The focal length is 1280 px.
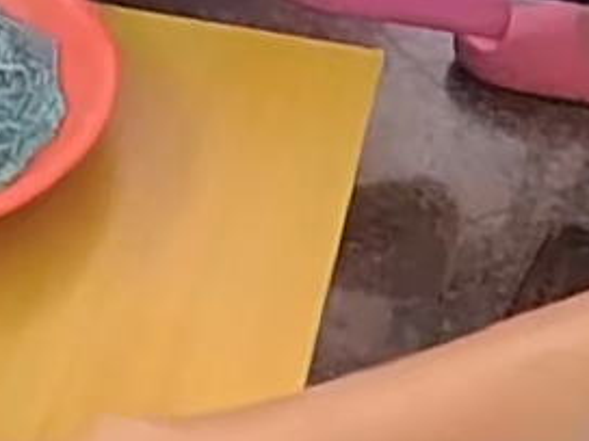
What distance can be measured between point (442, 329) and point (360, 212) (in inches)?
5.87

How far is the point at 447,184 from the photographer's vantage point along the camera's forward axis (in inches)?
52.20

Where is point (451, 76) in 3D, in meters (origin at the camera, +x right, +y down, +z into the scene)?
(0.166, -0.154, 1.403)

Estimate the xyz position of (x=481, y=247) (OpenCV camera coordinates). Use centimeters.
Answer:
(17.6, 2.6, 125.4)

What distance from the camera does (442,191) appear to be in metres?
1.31

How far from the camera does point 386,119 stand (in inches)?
54.11

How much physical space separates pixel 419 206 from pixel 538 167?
5.04 inches

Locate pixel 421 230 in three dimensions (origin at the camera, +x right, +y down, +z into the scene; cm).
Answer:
(12.1, 0.9, 126.3)

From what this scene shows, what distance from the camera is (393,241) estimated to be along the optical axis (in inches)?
48.84

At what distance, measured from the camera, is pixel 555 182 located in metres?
1.31

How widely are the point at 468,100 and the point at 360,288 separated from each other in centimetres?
31.2

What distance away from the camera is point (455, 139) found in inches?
53.92

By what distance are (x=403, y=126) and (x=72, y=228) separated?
3.132 ft

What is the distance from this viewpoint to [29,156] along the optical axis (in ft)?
1.49

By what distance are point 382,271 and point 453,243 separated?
0.293 feet

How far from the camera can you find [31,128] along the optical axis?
46.4cm

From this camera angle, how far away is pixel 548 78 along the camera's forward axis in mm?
1387
